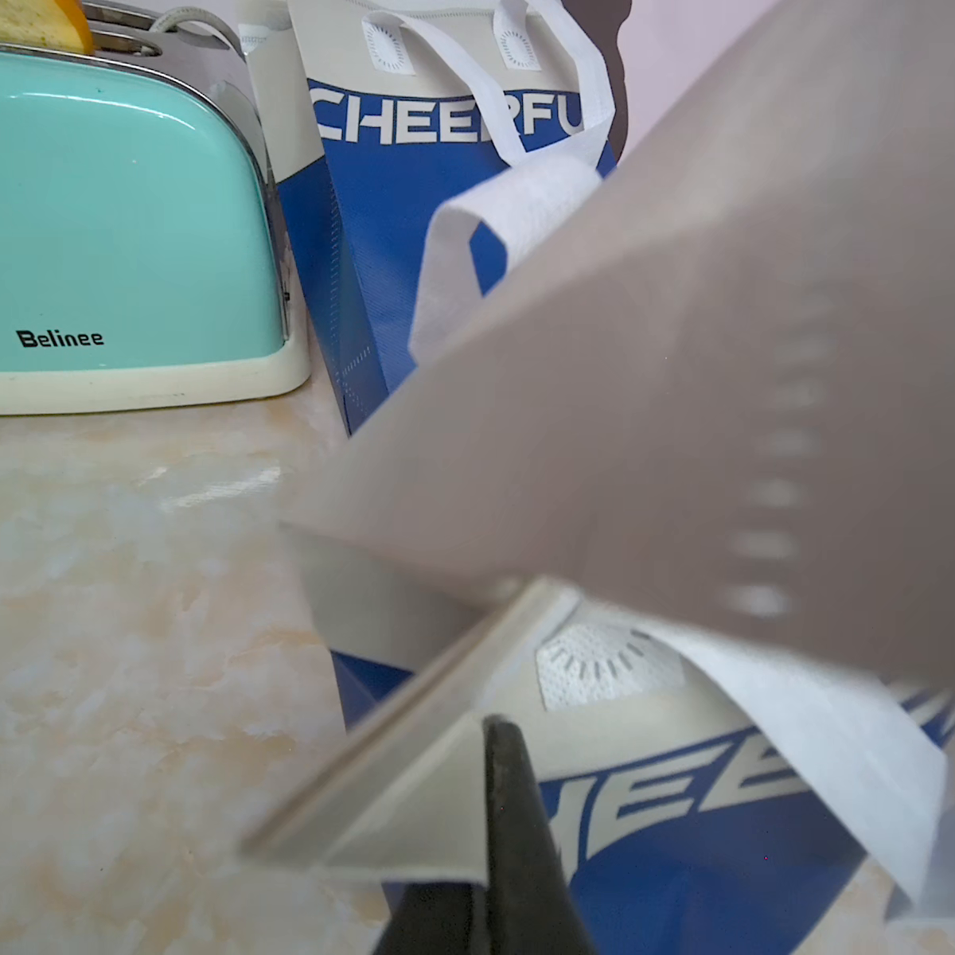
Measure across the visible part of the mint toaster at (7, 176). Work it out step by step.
Real size ≈ 19.1 cm
Edges: (7, 44), (7, 413)
Apparent size = 413 - 44 = 369 px
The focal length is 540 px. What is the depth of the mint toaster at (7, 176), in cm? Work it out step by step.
Depth = focal length * real size / apparent size = 540 * 19.1 / 369 = 28.0 cm
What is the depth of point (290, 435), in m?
0.369
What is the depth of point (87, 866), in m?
0.205
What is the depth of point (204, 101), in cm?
28.1
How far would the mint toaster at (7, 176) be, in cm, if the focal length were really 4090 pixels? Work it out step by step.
Depth = focal length * real size / apparent size = 4090 * 19.1 / 369 = 211.7 cm
